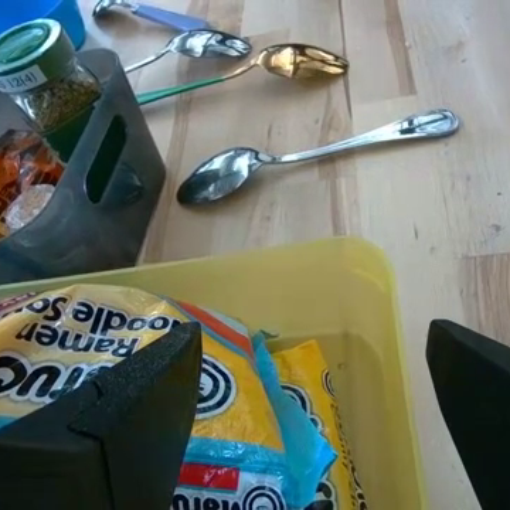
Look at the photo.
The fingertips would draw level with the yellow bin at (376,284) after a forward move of 70 mm.
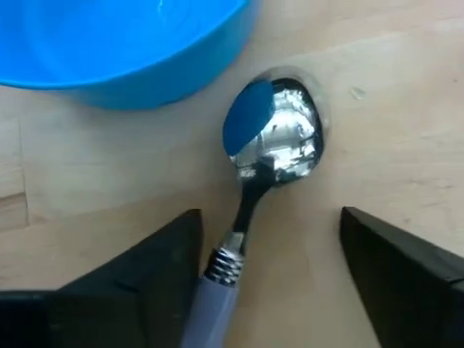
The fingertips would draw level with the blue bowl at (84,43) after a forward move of 37 mm.
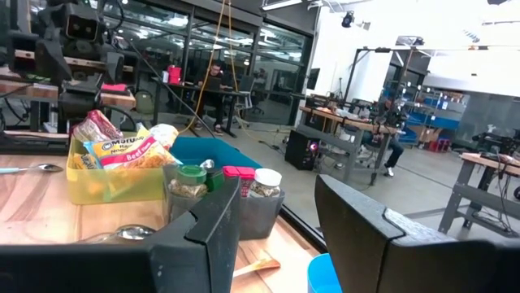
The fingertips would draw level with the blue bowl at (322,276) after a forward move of 167 mm.
